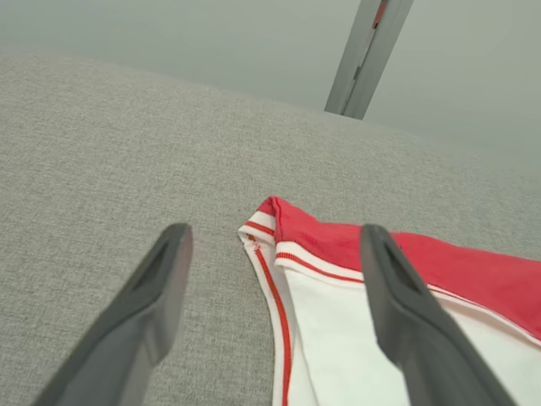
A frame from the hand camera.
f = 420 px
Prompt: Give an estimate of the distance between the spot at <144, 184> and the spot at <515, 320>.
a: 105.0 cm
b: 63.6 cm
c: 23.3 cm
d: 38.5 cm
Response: c: 23.3 cm

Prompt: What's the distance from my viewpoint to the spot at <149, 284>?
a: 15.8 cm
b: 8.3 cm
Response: b: 8.3 cm

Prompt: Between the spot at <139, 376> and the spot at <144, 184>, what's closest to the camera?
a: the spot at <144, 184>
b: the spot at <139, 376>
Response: b: the spot at <139, 376>

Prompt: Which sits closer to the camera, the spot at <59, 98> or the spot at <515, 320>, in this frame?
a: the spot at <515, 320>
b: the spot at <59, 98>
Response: a: the spot at <515, 320>

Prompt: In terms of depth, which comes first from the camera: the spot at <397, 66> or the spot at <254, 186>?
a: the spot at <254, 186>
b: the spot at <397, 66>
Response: a: the spot at <254, 186>

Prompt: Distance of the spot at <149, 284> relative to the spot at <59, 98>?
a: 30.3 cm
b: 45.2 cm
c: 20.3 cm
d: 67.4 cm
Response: a: 30.3 cm

